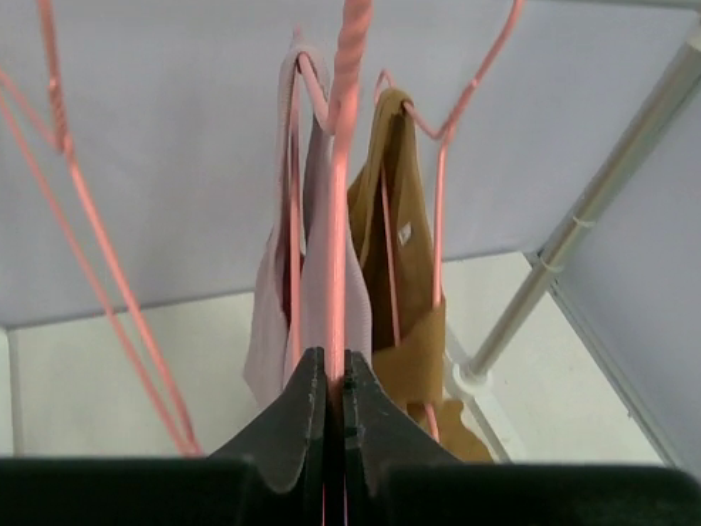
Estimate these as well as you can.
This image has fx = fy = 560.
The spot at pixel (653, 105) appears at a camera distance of 39.6 centimetres.
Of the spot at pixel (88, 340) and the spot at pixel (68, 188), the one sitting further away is the spot at pixel (88, 340).
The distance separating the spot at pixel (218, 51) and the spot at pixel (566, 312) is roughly 66.2 centimetres.
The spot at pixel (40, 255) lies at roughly 56.7 centimetres from the camera.
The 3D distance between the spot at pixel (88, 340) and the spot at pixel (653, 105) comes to 61.8 centimetres.
